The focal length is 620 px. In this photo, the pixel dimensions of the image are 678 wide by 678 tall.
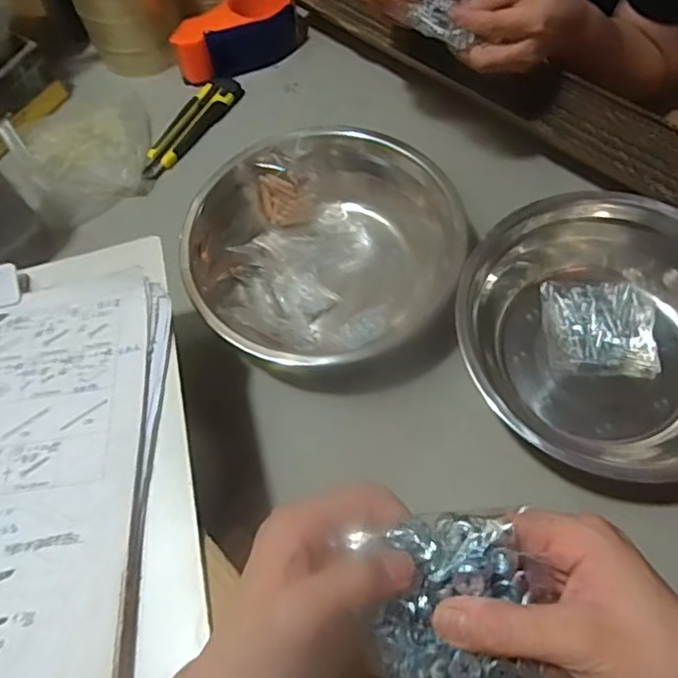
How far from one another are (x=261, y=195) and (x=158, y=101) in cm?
21.8

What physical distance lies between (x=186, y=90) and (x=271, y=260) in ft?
0.880

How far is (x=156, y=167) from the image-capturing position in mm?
670

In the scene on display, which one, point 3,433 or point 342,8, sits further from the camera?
point 342,8

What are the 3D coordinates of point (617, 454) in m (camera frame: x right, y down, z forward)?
(0.217, 0.089, 0.482)

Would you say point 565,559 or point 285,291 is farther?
point 285,291

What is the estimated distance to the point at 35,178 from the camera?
64.5 cm

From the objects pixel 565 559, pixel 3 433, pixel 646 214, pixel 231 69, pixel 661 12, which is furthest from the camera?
pixel 231 69

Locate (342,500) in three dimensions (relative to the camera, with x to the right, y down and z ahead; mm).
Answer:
(2, 82, 318)

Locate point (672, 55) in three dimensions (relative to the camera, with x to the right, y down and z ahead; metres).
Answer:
(0.360, -0.306, 0.642)

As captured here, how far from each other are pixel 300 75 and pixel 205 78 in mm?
112

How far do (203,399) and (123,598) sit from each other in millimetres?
302

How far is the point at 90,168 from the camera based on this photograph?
664mm

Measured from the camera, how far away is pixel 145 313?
44.1 centimetres

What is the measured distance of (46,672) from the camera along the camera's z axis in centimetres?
34.0

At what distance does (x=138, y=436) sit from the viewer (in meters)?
0.402

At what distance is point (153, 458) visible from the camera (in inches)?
15.73

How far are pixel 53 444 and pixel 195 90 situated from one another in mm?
484

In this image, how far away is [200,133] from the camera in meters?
0.692

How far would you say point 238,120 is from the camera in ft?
2.332

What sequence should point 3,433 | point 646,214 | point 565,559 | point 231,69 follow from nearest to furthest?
point 565,559 < point 3,433 < point 646,214 < point 231,69

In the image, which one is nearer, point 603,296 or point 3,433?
point 3,433

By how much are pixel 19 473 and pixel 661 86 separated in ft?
2.317
